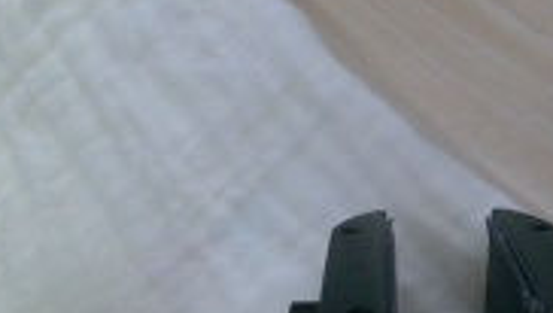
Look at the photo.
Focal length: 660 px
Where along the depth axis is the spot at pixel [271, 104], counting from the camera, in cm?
Around 14.5 centimeters
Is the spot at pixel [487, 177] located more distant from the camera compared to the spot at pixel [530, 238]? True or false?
True
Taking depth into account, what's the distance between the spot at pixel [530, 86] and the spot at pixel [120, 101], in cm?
Around 9.0 centimeters
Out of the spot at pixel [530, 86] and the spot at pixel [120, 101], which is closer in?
The spot at pixel [530, 86]
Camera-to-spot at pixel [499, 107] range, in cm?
Around 12.9 centimeters
